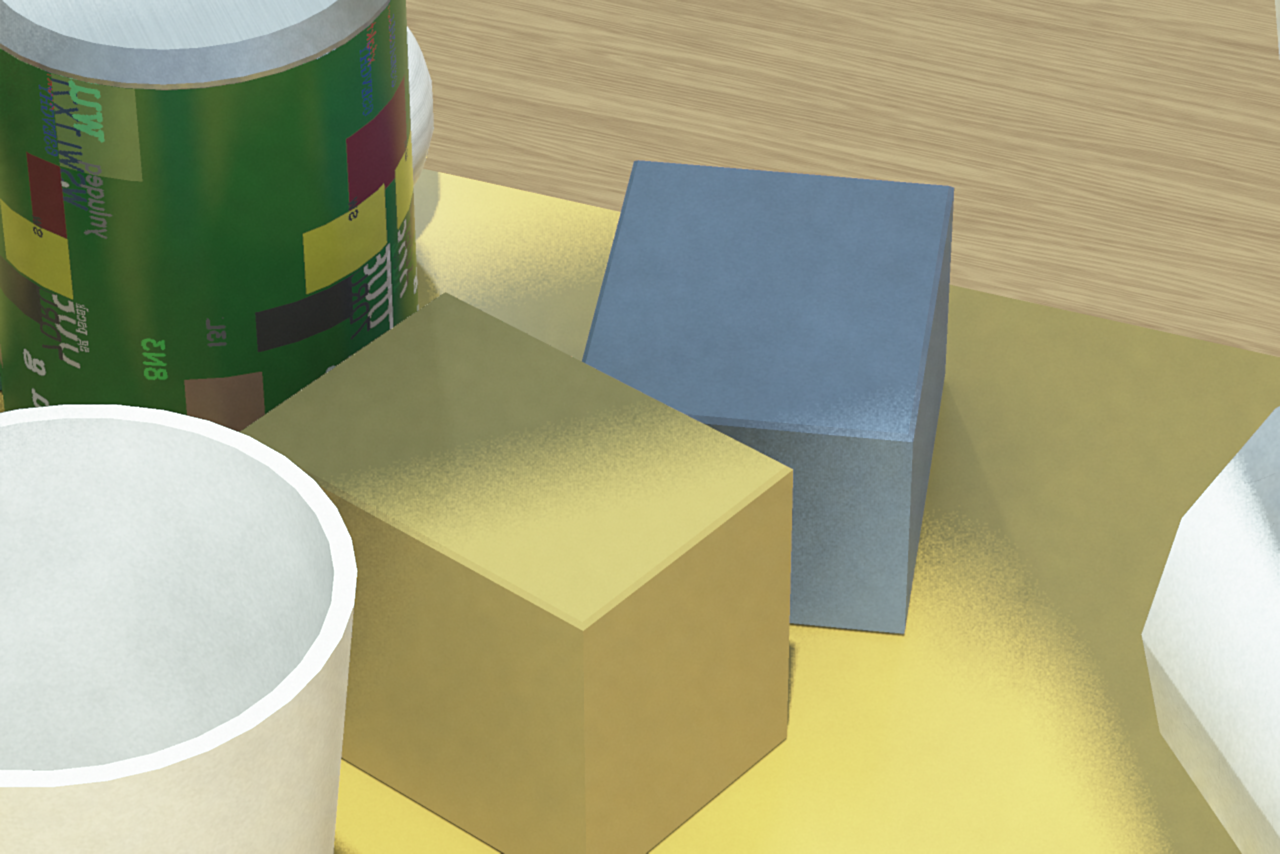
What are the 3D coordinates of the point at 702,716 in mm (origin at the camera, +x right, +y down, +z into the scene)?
(10, 47, 734)

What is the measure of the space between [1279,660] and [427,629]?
0.613 feet

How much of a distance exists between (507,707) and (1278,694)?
0.577 ft

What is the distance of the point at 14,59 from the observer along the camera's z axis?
0.734 m

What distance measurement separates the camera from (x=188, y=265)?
748 millimetres

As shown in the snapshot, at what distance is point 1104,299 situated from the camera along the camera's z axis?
218.4 cm

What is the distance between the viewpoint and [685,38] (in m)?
2.365

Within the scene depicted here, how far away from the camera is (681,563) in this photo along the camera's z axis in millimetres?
709

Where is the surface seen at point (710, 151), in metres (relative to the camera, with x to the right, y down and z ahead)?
(0.035, -0.138, 2.283)

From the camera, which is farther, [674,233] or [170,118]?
[674,233]

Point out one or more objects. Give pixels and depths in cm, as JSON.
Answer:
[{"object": "block", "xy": [796, 352], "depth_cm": 77.3}]

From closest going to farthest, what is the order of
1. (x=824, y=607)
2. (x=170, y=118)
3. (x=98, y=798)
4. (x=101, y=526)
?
(x=98, y=798) < (x=101, y=526) < (x=170, y=118) < (x=824, y=607)

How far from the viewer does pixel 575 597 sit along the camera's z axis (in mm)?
699

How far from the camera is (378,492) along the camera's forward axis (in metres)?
0.719

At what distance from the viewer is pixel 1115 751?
2.488 feet

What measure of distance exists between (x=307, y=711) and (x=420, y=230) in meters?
0.283

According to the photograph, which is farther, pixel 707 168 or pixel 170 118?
pixel 707 168
